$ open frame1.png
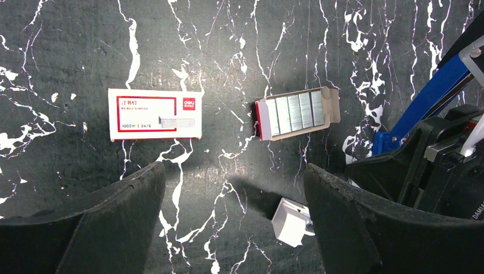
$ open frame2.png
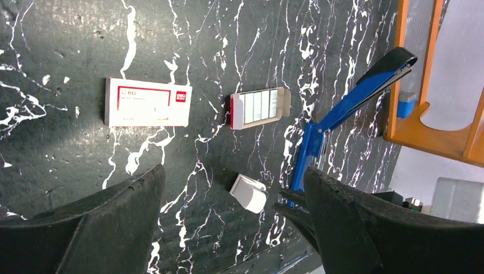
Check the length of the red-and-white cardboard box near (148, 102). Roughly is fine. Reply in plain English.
The estimated length of the red-and-white cardboard box near (148, 102) is 3 inches.
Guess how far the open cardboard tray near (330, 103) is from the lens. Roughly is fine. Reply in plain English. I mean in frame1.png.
The depth of the open cardboard tray near (330, 103) is 10 inches.
